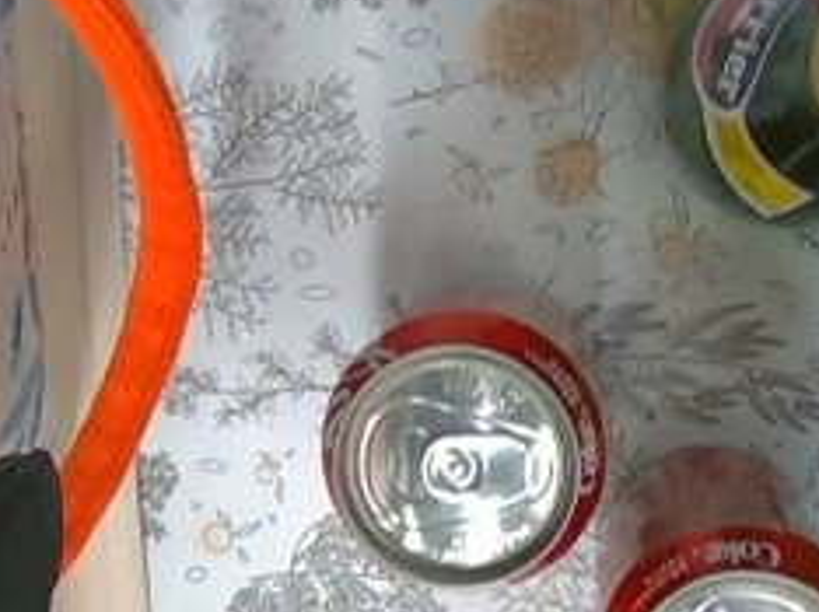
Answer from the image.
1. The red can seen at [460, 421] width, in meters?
~0.062 m.
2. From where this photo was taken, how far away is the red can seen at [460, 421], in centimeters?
~29.9 cm.
